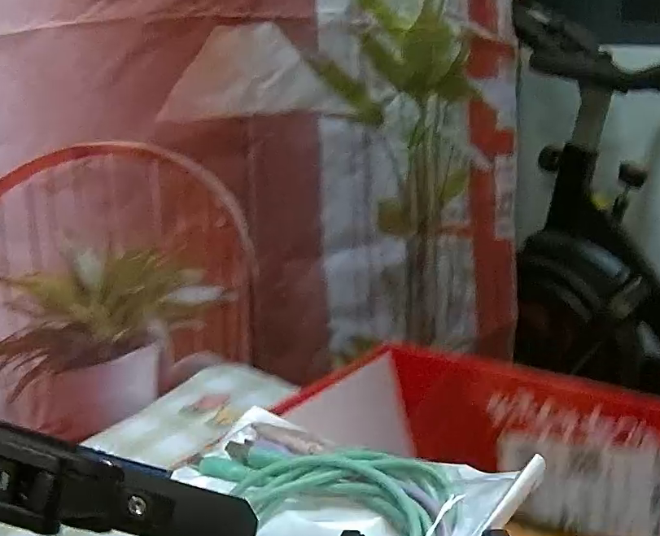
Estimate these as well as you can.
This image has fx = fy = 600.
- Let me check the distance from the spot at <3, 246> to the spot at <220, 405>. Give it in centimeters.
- 31.0 cm.
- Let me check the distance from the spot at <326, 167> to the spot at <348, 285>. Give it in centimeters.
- 17.6 cm.
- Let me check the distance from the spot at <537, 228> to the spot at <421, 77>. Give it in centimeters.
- 44.1 cm.
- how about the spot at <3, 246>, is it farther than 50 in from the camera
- No.
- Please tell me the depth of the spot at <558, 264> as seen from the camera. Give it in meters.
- 1.091 m.
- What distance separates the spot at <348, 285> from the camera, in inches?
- 35.0 in.
